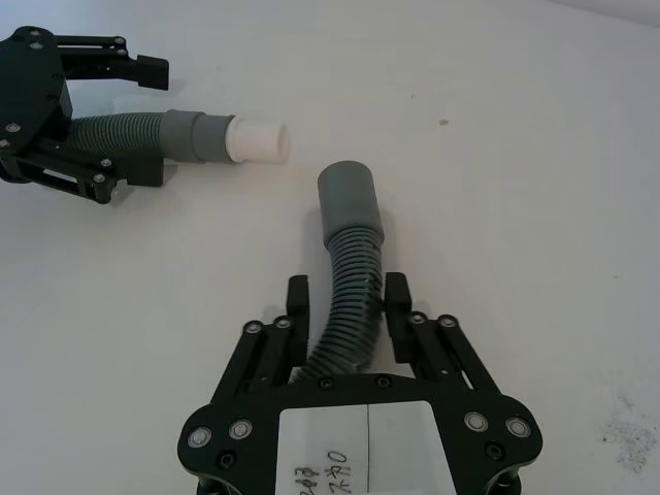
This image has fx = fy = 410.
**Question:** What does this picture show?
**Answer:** It shows two black grippers with grey corrugated hoses between their fingers, above a pale, mostly empty surface.

**Question:** What's the depth to the spot at pixel (519, 335) (mm)? Digits only.
**Answer:** 163

**Question:** I'm trying to figure out if the spot at pixel (343, 85) or the spot at pixel (47, 277) is closer to the camera. Which?
**Answer:** spot at pixel (47, 277)

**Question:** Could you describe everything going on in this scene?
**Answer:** Two black mechanical grippers are positioned over a plain pale surface, one coming in from the bottom and the other from the left. Each has a grey ribbed hose between its fingers, and the hose on the left ends in a white cylindrical piece. The nearer gripper has a white label with handwriting on it, and there are a few dark marks on the surface.

**Question:** the white label at pixel (356, 444) or the spot at pixel (403, 170) nearer to camera
**Answer:** white label at pixel (356, 444)

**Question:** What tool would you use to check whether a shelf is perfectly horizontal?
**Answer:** A spirit level

